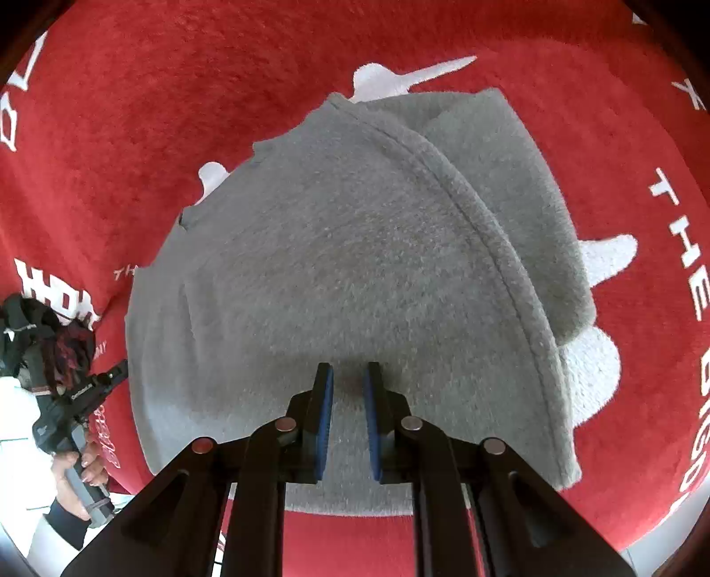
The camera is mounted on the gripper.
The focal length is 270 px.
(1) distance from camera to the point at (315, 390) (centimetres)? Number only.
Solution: 10.0
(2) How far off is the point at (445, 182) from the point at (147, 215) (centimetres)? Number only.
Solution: 33.9
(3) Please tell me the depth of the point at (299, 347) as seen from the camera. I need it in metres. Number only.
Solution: 0.139
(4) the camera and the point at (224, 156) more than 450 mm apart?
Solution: nope
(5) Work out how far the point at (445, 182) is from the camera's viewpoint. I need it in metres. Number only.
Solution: 0.112
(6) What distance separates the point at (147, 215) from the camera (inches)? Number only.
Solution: 10.3
